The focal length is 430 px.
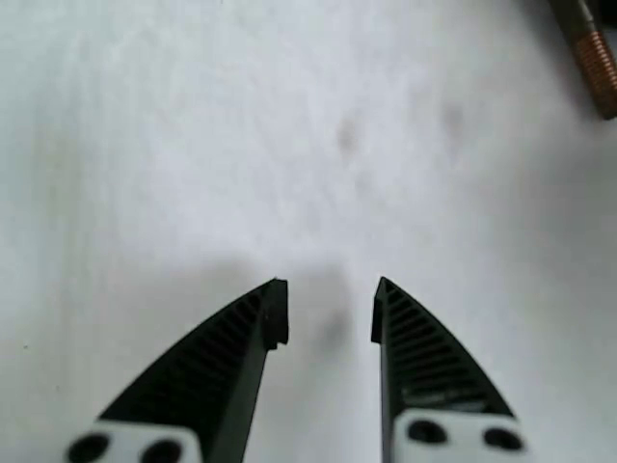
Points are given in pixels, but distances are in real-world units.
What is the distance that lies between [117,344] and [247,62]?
0.355 ft

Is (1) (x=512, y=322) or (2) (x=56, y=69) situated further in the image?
(2) (x=56, y=69)

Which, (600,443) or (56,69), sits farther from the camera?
(56,69)

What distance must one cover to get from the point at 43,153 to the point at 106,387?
0.285 feet

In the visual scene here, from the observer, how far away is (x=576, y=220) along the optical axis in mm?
137

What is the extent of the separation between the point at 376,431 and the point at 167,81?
0.459 ft

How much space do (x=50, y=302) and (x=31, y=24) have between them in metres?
0.109

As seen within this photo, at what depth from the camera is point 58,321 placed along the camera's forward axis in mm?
151

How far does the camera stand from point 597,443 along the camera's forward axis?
128mm

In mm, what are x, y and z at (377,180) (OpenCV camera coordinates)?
(23, -17, 148)

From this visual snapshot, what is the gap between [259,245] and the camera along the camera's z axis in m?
0.146

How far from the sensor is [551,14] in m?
0.151

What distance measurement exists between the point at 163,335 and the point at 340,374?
60mm

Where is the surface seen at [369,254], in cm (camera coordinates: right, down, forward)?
(2.0, 0.8, 14.4)

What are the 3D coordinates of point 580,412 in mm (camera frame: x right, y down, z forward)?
(81, 54, 130)

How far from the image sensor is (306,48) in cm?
15.7

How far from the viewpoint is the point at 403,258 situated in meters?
0.143

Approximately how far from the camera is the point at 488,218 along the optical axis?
141mm

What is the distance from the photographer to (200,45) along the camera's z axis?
160 mm

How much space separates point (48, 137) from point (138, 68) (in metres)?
0.041

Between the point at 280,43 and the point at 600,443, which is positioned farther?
the point at 280,43
